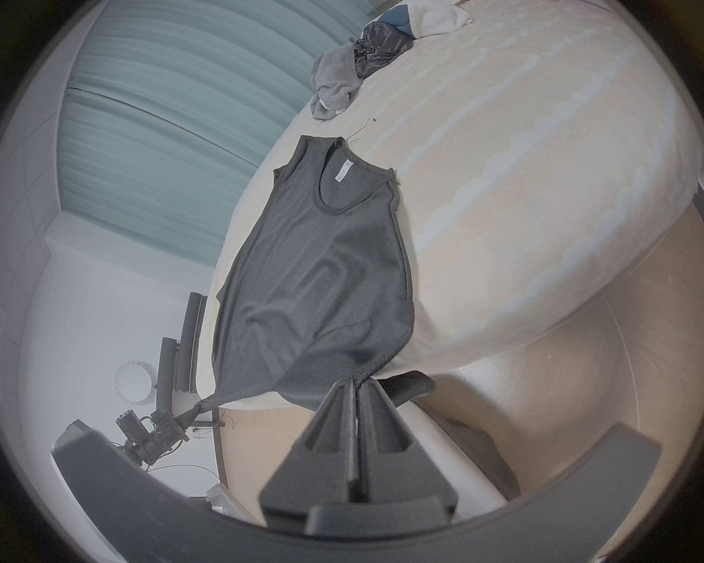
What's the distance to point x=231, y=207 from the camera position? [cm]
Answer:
~168.6 centimeters
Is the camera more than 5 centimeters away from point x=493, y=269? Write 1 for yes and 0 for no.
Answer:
1
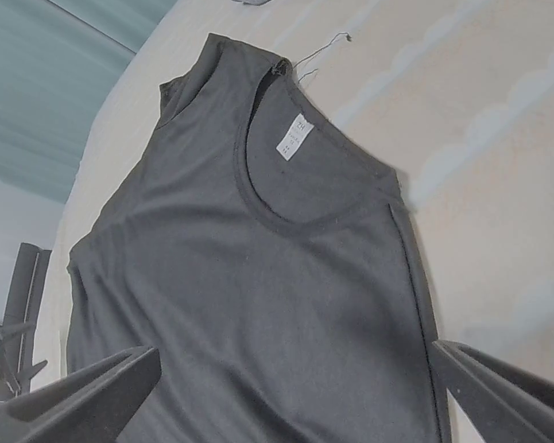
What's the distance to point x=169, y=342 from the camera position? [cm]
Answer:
~23.9 centimeters
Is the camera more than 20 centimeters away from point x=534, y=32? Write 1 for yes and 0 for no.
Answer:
0
